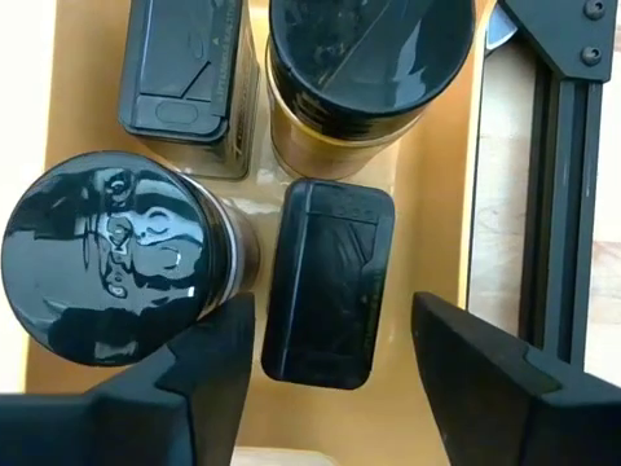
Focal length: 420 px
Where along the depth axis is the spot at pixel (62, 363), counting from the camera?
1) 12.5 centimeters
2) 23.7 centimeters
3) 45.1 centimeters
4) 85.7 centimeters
1)
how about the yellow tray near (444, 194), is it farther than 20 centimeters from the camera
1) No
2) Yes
1)
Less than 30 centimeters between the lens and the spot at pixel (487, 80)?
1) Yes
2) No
1)
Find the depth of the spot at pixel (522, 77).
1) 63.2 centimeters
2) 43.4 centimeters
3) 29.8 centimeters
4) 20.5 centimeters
4)
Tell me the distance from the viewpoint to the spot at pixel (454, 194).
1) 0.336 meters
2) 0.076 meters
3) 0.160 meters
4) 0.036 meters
3)
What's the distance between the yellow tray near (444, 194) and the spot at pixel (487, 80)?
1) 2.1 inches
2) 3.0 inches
2)
